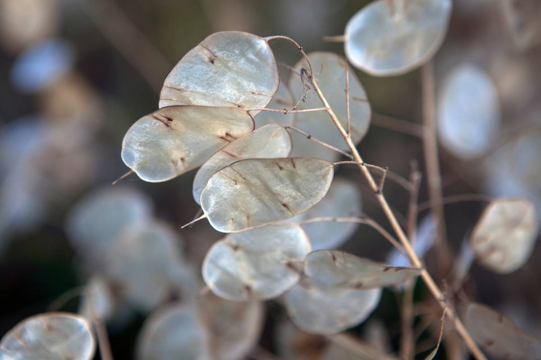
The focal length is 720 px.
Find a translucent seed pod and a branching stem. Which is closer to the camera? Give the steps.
Translucent seed pod: pixel (263, 191), depth ≈ 20.2 cm
Branching stem: pixel (362, 222), depth ≈ 22.4 cm
Comparison: 20.2 < 22.4
Closer: translucent seed pod
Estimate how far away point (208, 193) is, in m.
0.201
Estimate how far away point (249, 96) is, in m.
0.204
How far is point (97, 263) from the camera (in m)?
0.339
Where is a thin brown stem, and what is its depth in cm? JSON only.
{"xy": [433, 164], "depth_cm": 29.6}
